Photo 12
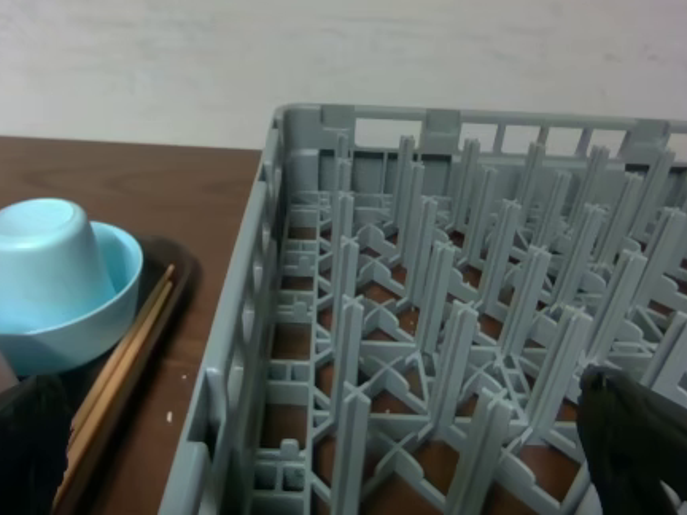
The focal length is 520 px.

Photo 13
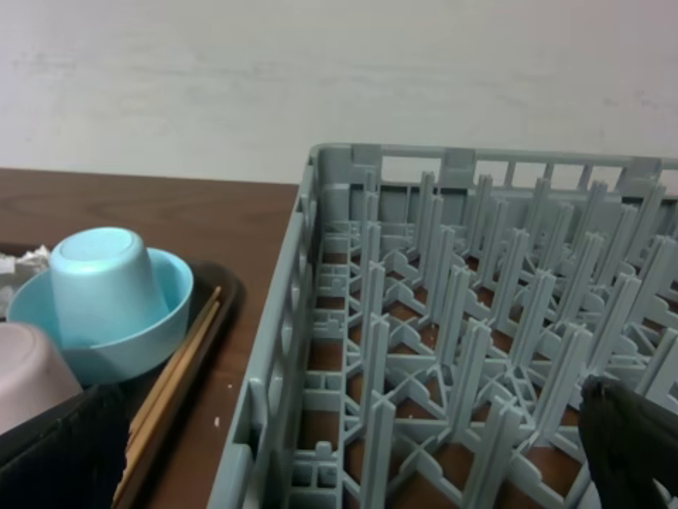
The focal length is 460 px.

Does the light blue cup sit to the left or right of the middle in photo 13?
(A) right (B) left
B
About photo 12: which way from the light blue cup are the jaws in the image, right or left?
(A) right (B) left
A
